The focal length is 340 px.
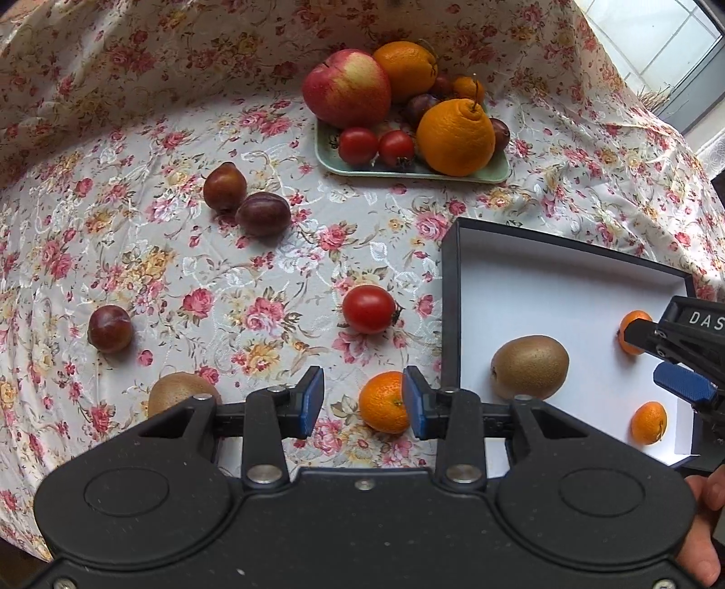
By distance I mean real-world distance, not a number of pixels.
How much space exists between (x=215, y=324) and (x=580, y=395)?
0.302 meters

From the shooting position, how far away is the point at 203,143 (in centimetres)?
27.2

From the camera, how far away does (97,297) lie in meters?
0.218

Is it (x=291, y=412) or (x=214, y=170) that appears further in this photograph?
(x=214, y=170)

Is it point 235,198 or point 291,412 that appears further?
point 235,198

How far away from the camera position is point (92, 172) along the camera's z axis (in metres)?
0.250

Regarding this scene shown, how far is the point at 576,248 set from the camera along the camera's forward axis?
0.247 meters

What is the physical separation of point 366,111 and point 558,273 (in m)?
0.218

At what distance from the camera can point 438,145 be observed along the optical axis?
0.820ft

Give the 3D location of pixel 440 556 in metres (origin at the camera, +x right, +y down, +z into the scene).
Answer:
(0.011, 0.040, 0.040)

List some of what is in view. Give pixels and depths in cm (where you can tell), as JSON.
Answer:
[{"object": "pale green tray", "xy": [485, 175]}, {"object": "white floor", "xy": [567, 299], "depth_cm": 26.5}, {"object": "mandarin", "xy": [384, 402], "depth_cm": 20.0}, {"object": "apple", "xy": [347, 89], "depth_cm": 23.0}, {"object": "kiwi", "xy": [179, 392]}, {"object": "tomato", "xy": [368, 309], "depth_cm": 21.8}]

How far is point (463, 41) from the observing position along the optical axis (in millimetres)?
280

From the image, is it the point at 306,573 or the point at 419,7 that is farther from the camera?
the point at 419,7

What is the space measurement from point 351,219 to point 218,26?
237 mm

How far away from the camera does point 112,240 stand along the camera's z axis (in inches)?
9.19

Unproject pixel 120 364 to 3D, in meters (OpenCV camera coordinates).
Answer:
(-0.188, 0.053, 0.207)

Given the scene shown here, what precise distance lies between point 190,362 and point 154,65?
11.80 inches

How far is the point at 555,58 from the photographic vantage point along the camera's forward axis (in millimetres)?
305
